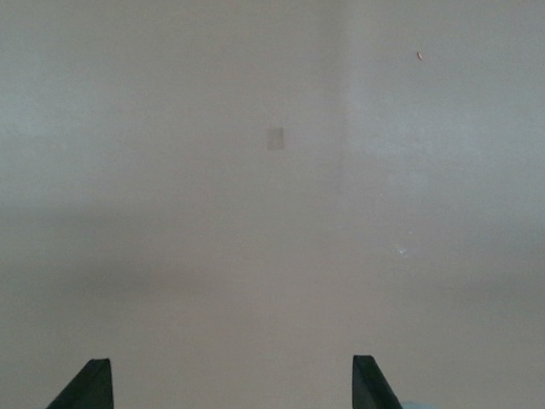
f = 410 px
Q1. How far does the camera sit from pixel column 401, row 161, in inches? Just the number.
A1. 22.9

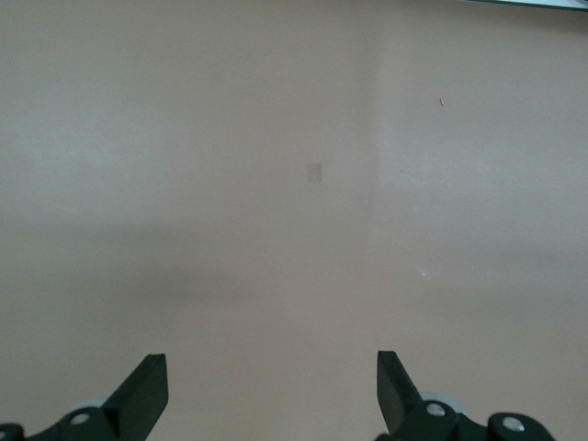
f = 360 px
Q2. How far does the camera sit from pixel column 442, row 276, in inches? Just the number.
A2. 23.0

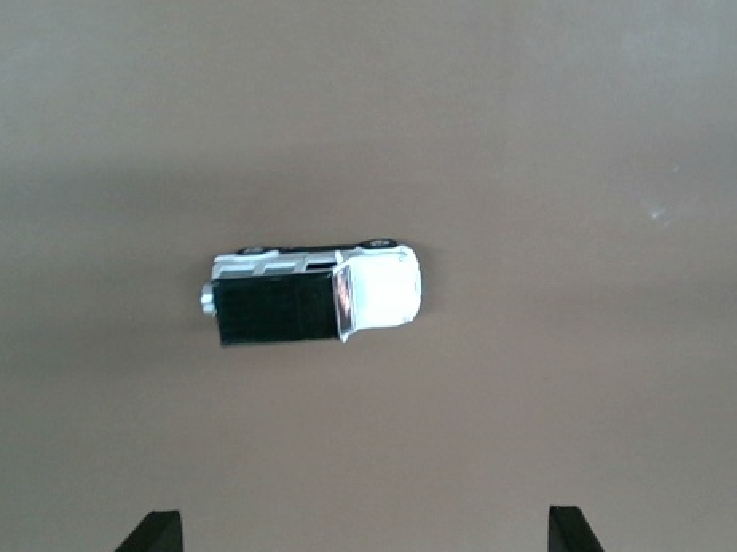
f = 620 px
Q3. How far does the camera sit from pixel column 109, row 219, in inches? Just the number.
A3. 15.7

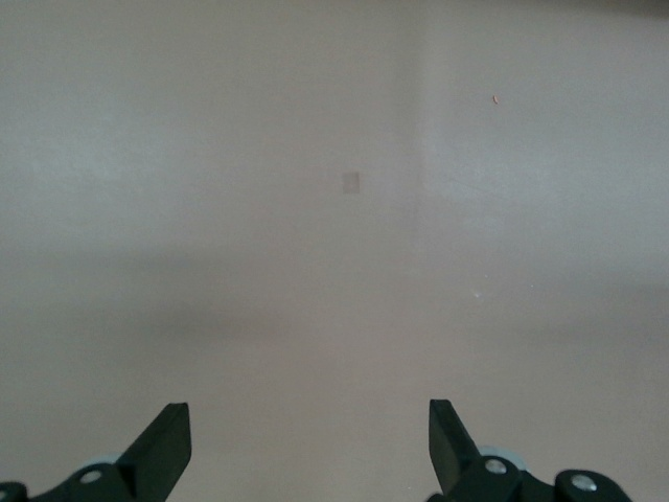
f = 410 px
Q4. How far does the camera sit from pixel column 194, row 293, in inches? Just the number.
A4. 22.9

